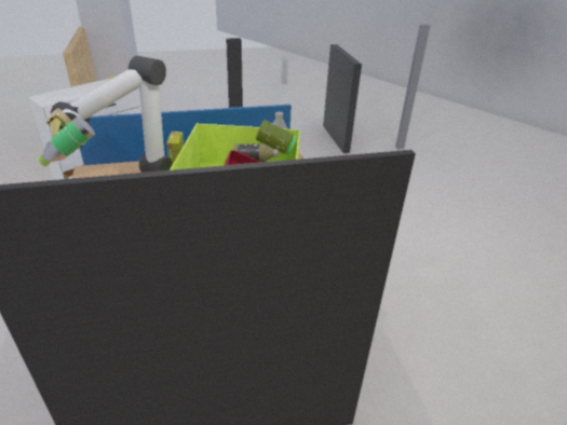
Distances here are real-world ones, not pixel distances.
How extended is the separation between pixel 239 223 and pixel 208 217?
0.231ft

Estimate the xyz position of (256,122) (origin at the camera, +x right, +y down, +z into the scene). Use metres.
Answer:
(-0.123, -0.412, 2.017)

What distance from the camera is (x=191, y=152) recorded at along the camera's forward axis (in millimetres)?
1641

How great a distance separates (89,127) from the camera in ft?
3.751

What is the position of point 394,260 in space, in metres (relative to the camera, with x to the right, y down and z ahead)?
(0.596, 0.257, 2.382)

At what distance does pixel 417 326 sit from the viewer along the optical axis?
201.4 cm

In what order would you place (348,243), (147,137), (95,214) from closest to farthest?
(95,214) < (348,243) < (147,137)

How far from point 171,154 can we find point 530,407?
165.3 centimetres

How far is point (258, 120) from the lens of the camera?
2.013 meters

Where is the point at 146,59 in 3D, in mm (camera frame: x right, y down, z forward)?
(-408, -455, 1310)

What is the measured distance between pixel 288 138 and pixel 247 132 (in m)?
0.181

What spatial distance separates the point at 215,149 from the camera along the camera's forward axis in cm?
175.7

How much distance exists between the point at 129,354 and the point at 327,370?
1.993ft

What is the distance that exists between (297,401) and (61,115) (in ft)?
3.712

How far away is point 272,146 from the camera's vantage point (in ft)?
5.376

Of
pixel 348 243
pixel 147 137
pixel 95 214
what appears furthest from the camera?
pixel 147 137

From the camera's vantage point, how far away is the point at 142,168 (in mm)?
1487

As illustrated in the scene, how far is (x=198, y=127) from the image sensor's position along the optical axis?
1.709 m

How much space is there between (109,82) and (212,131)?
465 millimetres

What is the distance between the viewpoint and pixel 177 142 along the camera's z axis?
5.053ft

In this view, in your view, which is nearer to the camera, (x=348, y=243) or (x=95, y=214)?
(x=95, y=214)
